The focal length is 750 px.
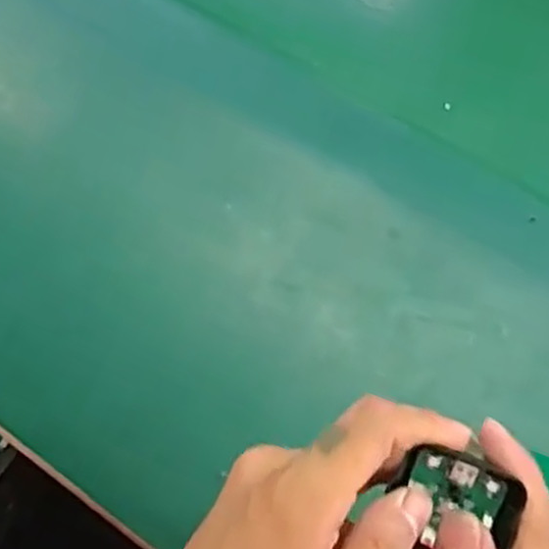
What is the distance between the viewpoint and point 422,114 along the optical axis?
53.0 cm

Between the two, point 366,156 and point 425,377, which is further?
point 366,156

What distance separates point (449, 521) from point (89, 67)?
0.372 metres

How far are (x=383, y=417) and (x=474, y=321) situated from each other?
20.4 centimetres

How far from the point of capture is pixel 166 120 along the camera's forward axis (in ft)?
1.626

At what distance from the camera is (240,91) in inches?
20.26

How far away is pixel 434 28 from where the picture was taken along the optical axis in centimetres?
56.0

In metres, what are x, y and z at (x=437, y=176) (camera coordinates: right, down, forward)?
(0.107, -0.065, 0.497)

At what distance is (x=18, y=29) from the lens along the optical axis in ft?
1.662

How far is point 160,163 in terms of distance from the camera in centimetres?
48.3

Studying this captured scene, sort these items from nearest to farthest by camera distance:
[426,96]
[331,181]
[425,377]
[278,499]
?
1. [278,499]
2. [425,377]
3. [331,181]
4. [426,96]

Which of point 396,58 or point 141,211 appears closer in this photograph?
point 141,211

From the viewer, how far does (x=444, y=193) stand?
48.9 centimetres

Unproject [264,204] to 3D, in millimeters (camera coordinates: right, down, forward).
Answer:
(-7, -45, 475)

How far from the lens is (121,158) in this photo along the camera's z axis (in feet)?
1.583

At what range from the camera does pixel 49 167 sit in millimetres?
475

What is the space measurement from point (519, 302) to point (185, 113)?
243 mm

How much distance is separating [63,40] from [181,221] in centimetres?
16.4

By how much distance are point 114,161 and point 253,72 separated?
0.122m

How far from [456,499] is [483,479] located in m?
0.012

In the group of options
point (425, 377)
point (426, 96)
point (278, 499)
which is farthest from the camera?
point (426, 96)

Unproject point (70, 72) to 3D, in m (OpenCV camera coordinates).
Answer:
(-0.141, -0.140, 0.499)
